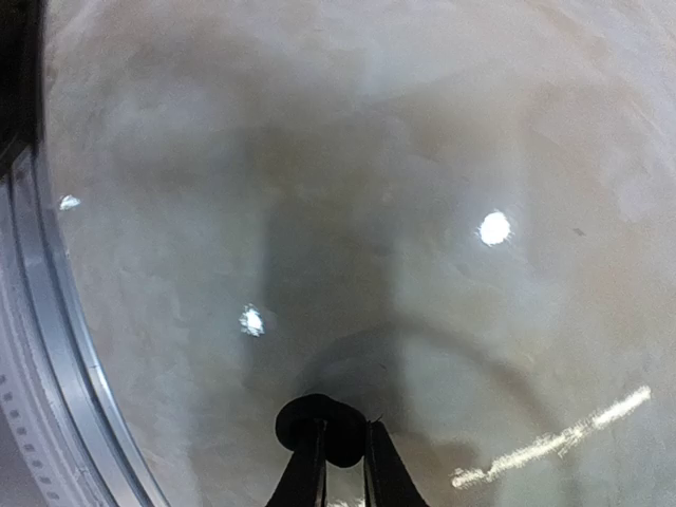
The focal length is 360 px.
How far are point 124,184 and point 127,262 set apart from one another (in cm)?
2.9

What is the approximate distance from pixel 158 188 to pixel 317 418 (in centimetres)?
9.1

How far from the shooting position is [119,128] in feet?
0.385

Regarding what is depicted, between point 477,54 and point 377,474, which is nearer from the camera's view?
point 377,474

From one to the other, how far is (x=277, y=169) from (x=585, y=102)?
0.097m

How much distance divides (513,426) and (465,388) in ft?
0.070

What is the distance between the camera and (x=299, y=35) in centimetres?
10.2

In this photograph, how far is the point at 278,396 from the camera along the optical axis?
105 millimetres

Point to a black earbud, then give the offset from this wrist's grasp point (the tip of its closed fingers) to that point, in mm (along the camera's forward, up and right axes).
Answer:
(343, 436), offset (2, -1, 0)

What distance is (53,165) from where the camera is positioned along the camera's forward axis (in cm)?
12.7

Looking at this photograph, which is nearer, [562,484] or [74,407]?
[562,484]

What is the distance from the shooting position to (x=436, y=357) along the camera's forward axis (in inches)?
3.76

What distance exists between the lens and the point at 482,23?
0.091m

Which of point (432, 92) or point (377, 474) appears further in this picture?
point (432, 92)

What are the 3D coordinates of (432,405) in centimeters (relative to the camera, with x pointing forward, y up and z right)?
(9.6, -4.4, 2.7)

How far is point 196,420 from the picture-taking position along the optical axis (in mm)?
112

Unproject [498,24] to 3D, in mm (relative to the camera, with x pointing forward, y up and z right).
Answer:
(90, 71, 50)

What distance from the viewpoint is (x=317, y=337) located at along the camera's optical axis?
0.336 feet
